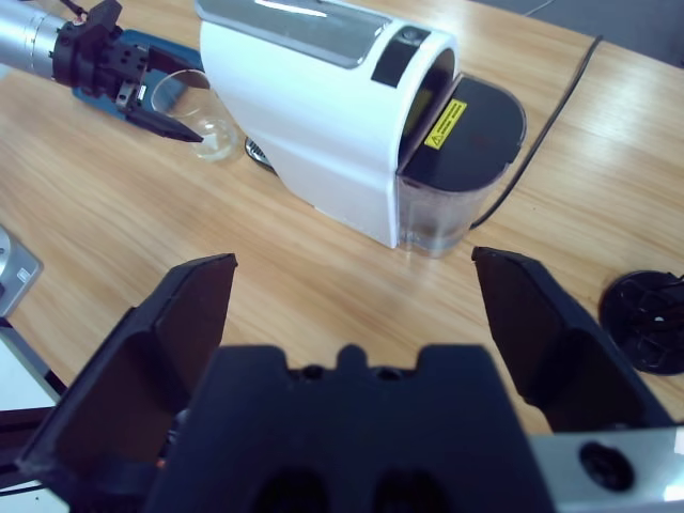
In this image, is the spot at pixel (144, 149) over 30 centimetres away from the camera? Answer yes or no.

Yes

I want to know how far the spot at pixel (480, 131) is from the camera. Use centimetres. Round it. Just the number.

24

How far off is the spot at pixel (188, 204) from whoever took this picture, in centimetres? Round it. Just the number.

47

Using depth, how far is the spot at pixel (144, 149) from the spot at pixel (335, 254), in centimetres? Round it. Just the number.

37

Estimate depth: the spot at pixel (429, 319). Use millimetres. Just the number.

369

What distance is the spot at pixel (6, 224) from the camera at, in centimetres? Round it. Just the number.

51

